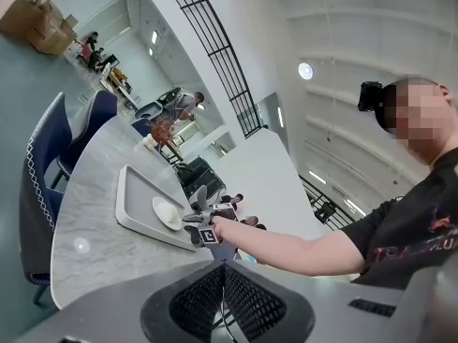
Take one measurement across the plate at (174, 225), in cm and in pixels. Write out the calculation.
Real span: about 15.8 cm
Edges: (152, 198), (181, 227)
Span in pixels = sqrt((181 - 152)^2 + (227 - 198)^2) = 41 px
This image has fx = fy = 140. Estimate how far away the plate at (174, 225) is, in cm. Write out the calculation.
Distance = focal length * real span / span in pixels = 140 * 15.8 / 41 = 54.0 cm
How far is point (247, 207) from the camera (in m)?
3.451
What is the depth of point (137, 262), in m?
0.277
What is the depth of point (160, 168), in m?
0.913
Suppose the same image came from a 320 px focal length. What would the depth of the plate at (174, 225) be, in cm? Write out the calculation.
Distance = focal length * real span / span in pixels = 320 * 15.8 / 41 = 123.3 cm
